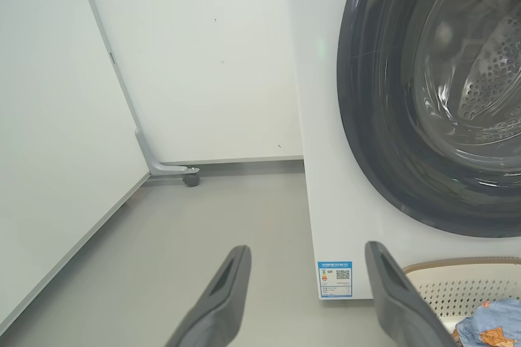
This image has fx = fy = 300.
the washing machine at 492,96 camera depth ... 16 in
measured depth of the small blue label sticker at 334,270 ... 22 in
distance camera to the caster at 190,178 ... 42 in
